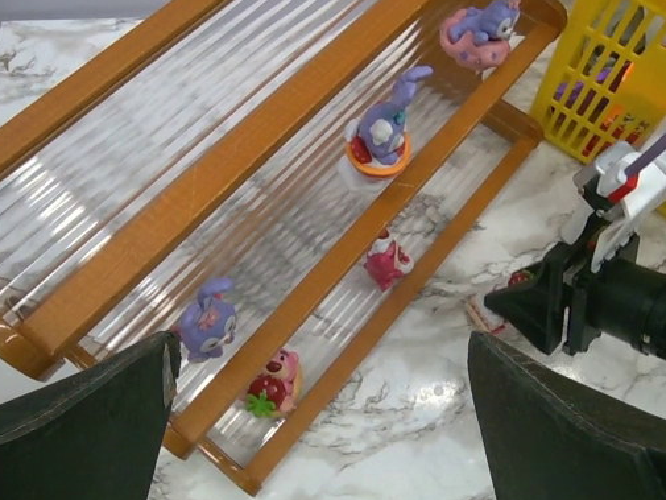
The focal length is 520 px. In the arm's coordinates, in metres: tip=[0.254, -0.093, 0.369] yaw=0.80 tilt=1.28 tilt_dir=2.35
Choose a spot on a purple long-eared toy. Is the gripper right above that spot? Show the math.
Purple long-eared toy: at (380, 128)
Where the gripper would land: (307, 450)
Error right in the image ≈ 0.040 m
Error up in the image ≈ 0.180 m
Image right, in the arm's axes = (cos(yaw), sin(yaw)) = (cos(0.80), sin(0.80)) = (0.697, 0.717)
Image up, in the arm's axes = (-sin(yaw), cos(yaw)) = (-0.717, 0.697)
Move = error right × image right + error up × image up = 0.040 × (0.697, 0.717) + 0.180 × (-0.717, 0.697) = (-0.101, 0.154) m
New position = tip + move = (0.254, -0.093) + (-0.101, 0.154) = (0.153, 0.061) m
Length of the move = √((-0.101)² + 0.154²) = 0.184 m
Lined up (within 0.02 m)? 0.184 ≥ 0.02, so no
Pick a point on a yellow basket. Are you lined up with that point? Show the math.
Yellow basket: at (635, 19)
Where the gripper would land: (307, 450)
Error right in the image ≈ 0.261 m
Error up in the image ≈ 0.325 m
Image right, in the arm's axes = (cos(yaw), sin(yaw)) = (cos(0.80), sin(0.80)) = (0.697, 0.717)
Image up, in the arm's axes = (-sin(yaw), cos(yaw)) = (-0.717, 0.697)
Move = error right × image right + error up × image up = 0.261 × (0.697, 0.717) + 0.325 × (-0.717, 0.697) = (-0.051, 0.414) m
New position = tip + move = (0.254, -0.093) + (-0.051, 0.414) = (0.203, 0.321) m
Length of the move = √((-0.051)² + 0.414²) = 0.417 m
Lined up (within 0.02 m)? 0.417 ≥ 0.02, so no
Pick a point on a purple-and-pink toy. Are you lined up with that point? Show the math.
Purple-and-pink toy: at (206, 326)
Where the gripper would land: (307, 450)
Error right in the image ≈ -0.062 m
Error up in the image ≈ 0.053 m
Image right, in the arm's axes = (cos(yaw), sin(yaw)) = (cos(0.80), sin(0.80)) = (0.697, 0.717)
Image up, in the arm's axes = (-sin(yaw), cos(yaw)) = (-0.717, 0.697)
Move = error right × image right + error up × image up = -0.062 × (0.697, 0.717) + 0.053 × (-0.717, 0.697) = (-0.081, -0.008) m
New position = tip + move = (0.254, -0.093) + (-0.081, -0.008) = (0.173, -0.101) m
Length of the move = √((-0.081)² + (-0.008)²) = 0.081 m
Lined up (within 0.02 m)? 0.081 ≥ 0.02, so no
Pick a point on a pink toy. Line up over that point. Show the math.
Pink toy: at (388, 263)
Where the gripper would land: (307, 450)
Error right in the image ≈ 0.071 m
Error up in the image ≈ 0.161 m
Image right, in the arm's axes = (cos(yaw), sin(yaw)) = (cos(0.80), sin(0.80)) = (0.697, 0.717)
Image up, in the arm's axes = (-sin(yaw), cos(yaw)) = (-0.717, 0.697)
Move = error right × image right + error up × image up = 0.071 × (0.697, 0.717) + 0.161 × (-0.717, 0.697) = (-0.066, 0.163) m
New position = tip + move = (0.254, -0.093) + (-0.066, 0.163) = (0.188, 0.070) m
Length of the move = √((-0.066)² + 0.163²) = 0.176 m
Already lined up (within 0.02 m)? 0.176 ≥ 0.02, so no
